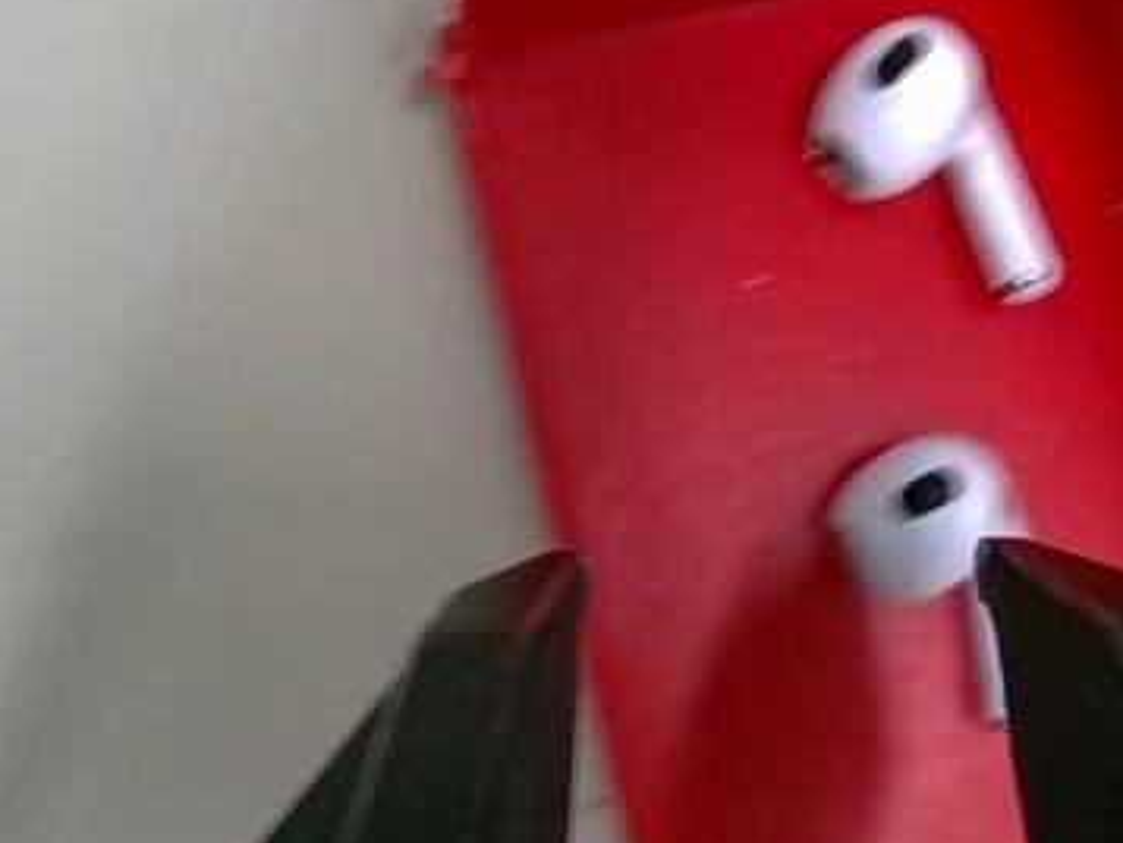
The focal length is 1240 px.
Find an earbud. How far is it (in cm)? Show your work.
Location: (904, 114)
Opposite edges: (862, 201), (1007, 142)
Apparent span = √((1007 - 862)² + (201 - 142)²) = 157 px
Physical span ≈ 1.9 cm
Distance = focal length · physical span / apparent span = 1240 · 1.9 / 157 = 15.0 cm
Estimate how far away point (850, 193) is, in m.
0.151
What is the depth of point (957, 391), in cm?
15.1
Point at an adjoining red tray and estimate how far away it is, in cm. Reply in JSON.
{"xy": [731, 334], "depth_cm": 14.7}
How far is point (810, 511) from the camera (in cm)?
14.5
